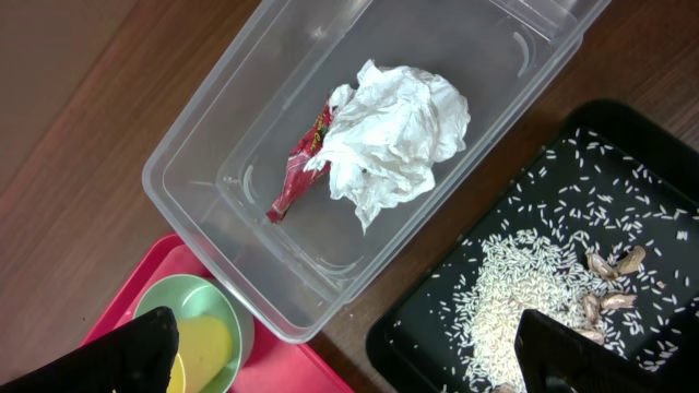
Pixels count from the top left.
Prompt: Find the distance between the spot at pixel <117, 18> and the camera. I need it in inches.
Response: Around 16.8 inches

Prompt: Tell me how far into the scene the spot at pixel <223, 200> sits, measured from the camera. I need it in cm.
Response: Around 36.2 centimetres

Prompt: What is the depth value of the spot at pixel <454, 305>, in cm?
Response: Around 30.5 centimetres

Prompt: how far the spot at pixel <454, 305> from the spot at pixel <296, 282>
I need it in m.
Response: Around 0.146 metres

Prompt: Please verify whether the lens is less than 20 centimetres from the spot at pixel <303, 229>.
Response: No

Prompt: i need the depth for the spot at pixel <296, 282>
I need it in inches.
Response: Around 13.4 inches

